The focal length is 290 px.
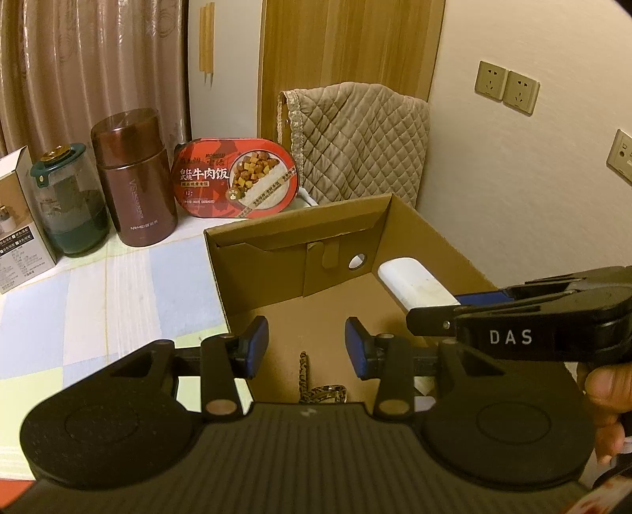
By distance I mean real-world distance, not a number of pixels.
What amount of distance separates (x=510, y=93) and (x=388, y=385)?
2.457 feet

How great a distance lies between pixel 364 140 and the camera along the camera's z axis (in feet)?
1.979

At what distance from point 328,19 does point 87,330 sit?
65.5cm

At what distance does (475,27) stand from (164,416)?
87.1 centimetres

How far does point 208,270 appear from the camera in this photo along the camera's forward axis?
388mm

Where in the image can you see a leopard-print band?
(303,380)

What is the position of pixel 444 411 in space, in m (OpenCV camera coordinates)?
(0.031, 0.036, 0.055)

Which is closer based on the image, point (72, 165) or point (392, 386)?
point (392, 386)

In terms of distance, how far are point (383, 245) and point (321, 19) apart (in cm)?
44.8

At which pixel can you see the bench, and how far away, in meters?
(119, 285), 0.349 meters

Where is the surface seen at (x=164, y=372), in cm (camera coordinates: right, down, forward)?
(-4.1, 3.4, 7.2)

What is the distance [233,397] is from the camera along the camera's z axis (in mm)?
65

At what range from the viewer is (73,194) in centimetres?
32.7

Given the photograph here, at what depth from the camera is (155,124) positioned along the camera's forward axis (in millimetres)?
341

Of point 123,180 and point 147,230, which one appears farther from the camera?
point 147,230

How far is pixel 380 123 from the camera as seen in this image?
605 millimetres

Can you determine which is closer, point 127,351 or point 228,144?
point 127,351

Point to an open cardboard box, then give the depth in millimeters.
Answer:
[427, 233], 291 millimeters

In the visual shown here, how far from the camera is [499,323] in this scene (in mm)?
101

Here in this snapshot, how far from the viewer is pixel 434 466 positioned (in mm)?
41
